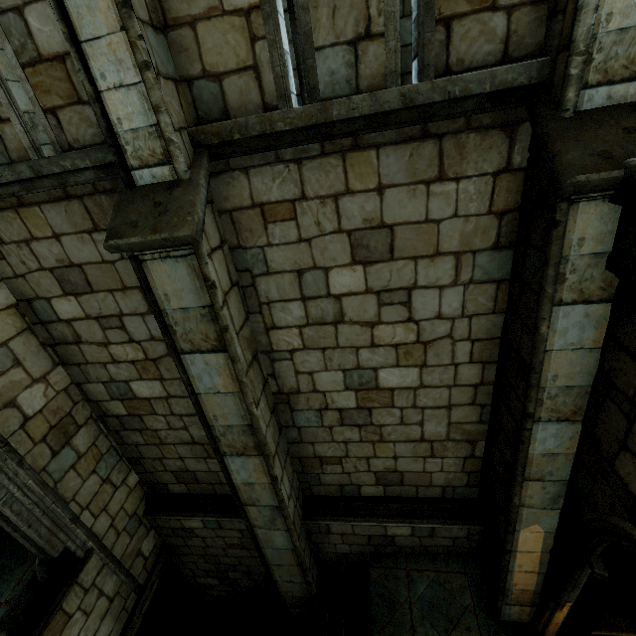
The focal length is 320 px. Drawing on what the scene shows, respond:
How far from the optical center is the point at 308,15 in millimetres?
2564

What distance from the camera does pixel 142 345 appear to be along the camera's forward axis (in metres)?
4.47

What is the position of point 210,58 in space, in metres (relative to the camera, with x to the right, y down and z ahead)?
(-0.94, -2.27, 2.78)

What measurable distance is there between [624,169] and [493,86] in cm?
114

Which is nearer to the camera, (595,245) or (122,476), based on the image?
(595,245)

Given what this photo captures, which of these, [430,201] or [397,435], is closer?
[430,201]

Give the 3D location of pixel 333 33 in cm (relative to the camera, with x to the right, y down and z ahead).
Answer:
(13, -233, 261)

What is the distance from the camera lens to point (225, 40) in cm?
271

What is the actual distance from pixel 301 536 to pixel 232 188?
568 centimetres

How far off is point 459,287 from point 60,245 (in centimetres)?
471

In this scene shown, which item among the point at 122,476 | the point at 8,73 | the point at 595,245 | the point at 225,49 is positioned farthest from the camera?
the point at 122,476

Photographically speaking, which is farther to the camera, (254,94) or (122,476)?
(122,476)

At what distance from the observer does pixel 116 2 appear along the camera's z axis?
2.32 metres

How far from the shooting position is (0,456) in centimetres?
400

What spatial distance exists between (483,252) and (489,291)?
1.55 feet

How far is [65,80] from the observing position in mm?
2988

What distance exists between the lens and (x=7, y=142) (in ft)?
10.9

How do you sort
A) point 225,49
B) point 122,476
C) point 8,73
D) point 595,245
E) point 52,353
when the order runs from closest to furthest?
point 595,245, point 225,49, point 8,73, point 52,353, point 122,476

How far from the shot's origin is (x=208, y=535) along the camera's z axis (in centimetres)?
638

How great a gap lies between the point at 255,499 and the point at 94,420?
121 inches

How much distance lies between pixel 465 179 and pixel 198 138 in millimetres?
2525

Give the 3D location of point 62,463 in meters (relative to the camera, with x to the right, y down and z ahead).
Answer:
(-3.83, 2.18, 4.77)

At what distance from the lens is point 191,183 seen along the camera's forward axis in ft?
9.44
